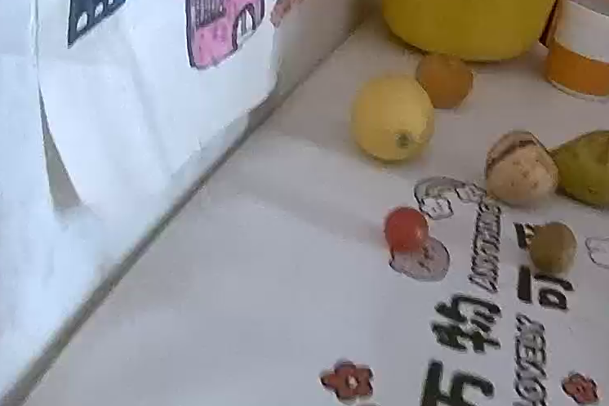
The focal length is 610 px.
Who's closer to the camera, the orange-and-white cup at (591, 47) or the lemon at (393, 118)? The lemon.
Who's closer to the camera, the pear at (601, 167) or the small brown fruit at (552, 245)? The small brown fruit.
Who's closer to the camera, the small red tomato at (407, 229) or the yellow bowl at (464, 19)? The small red tomato.
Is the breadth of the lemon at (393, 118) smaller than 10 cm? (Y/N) Y.
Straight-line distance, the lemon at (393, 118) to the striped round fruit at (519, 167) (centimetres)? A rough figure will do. 8 cm.
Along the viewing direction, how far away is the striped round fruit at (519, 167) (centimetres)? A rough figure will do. 35 cm.
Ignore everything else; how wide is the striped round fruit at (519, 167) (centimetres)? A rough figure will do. 4 cm.
